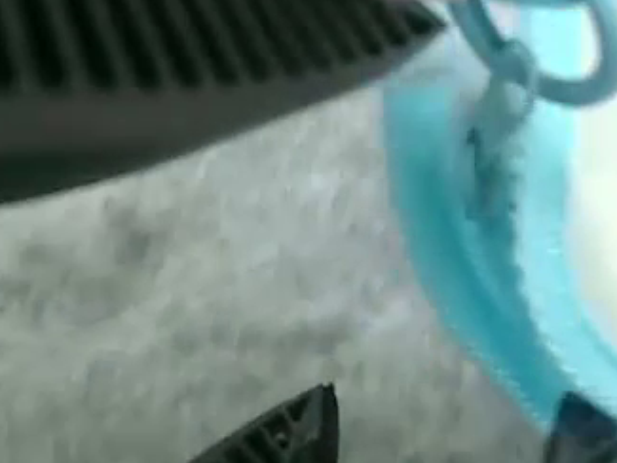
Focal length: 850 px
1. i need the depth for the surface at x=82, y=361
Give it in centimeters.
Maybe 21.5 centimeters.
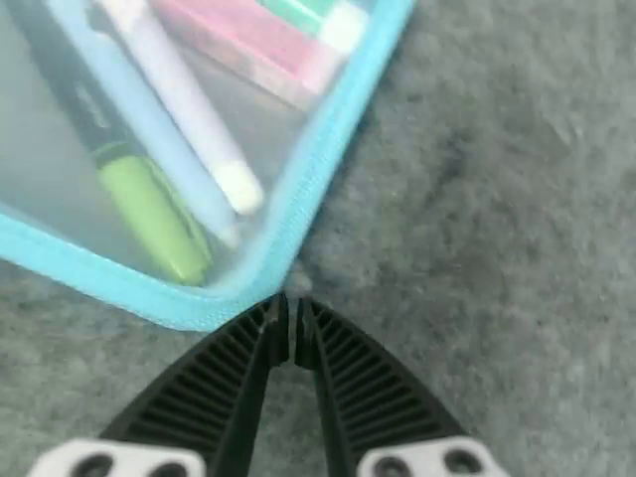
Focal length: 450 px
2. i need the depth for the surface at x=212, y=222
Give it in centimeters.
Maybe 14.4 centimeters.
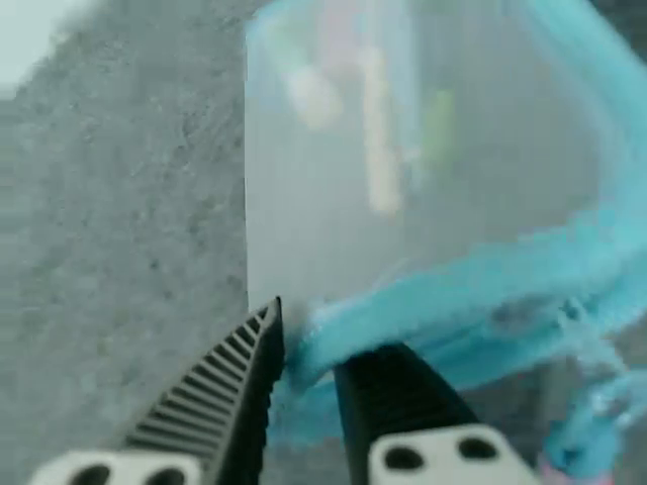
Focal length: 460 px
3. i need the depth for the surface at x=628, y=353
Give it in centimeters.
Maybe 14.9 centimeters.
